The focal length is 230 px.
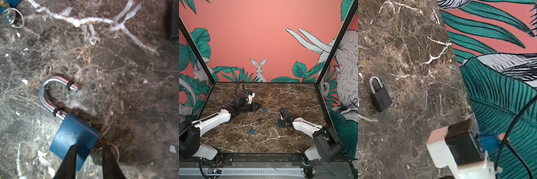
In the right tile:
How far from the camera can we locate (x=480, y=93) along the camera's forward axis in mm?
730

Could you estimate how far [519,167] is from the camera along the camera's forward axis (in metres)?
0.726

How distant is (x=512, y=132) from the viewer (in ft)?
2.347

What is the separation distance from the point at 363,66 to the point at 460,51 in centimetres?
42.2

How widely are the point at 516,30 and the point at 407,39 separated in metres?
0.308

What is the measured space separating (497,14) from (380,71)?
0.403 metres

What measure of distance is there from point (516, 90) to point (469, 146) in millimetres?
481

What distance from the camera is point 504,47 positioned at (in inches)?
27.15

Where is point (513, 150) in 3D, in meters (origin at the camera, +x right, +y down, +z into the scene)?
(0.155, 0.149, 0.713)

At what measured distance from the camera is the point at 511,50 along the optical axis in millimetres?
685

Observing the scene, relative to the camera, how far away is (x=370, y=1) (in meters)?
0.399

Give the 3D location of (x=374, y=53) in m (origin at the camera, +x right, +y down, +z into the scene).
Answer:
(-0.116, -0.057, 0.374)

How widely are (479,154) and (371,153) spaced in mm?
149

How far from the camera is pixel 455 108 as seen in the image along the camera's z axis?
58.0 centimetres

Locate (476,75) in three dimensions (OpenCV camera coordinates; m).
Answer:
(0.067, -0.035, 0.725)

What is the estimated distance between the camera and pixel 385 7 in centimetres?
43.4

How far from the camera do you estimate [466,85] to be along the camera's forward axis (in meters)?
0.739
